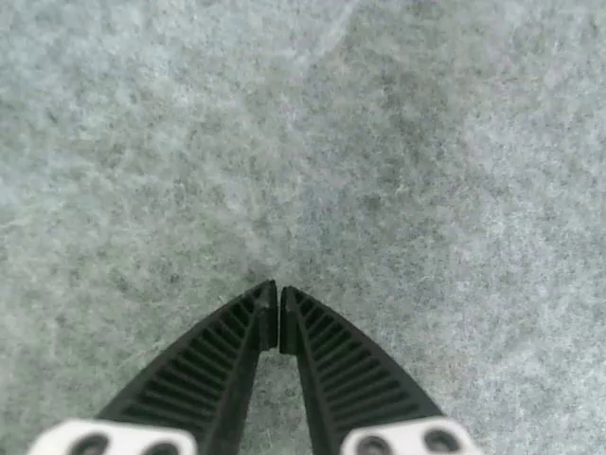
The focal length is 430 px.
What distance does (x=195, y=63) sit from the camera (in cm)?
12.7

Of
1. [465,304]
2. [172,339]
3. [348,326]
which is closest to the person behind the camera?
[348,326]

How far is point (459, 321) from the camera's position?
0.146m

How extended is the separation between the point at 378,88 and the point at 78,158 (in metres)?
0.093

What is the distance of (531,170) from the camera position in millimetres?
154

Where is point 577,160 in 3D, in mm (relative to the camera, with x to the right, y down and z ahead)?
(102, -22, 158)

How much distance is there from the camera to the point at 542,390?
5.97 inches

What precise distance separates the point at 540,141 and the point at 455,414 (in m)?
0.099

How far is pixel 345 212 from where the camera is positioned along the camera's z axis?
0.137 meters

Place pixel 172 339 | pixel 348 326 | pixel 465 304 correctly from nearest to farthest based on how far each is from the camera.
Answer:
pixel 348 326, pixel 172 339, pixel 465 304

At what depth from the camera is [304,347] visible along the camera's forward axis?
98mm

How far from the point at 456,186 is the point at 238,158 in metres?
0.074

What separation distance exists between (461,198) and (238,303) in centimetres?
8.5

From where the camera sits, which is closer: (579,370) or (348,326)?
(348,326)

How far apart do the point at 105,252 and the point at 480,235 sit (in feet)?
0.393

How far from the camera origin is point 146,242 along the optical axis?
123 mm

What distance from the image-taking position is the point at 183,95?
0.415ft

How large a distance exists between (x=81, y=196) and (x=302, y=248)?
0.065m

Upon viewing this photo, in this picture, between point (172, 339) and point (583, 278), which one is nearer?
point (172, 339)

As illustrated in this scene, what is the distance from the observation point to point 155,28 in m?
0.125

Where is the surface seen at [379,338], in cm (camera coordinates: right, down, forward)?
(2.6, 3.8, 13.9)

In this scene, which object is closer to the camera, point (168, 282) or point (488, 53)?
point (168, 282)

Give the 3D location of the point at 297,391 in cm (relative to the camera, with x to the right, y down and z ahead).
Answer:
(0.0, 5.1, 12.9)
